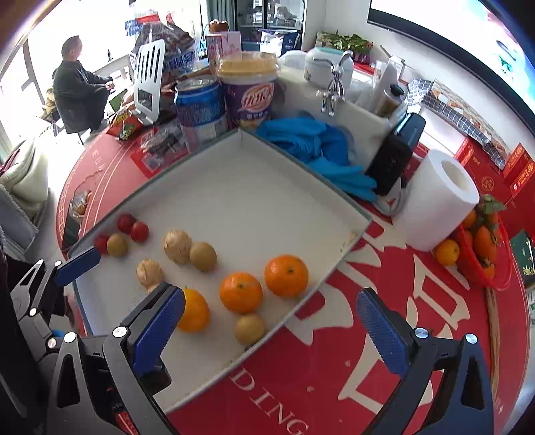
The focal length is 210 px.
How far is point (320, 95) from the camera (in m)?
0.201
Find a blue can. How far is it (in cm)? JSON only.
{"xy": [199, 100], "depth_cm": 19.1}
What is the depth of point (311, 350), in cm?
15.6
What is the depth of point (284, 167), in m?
0.239
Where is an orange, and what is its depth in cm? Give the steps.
Pixel: (285, 274)
Endpoints: (264, 275), (308, 275)
Span in pixels = 308 - 264 = 44 px
True span: about 3.6 cm
Distance = focal length * true span / span in pixels = 210 * 3.6 / 44 = 17.2 cm
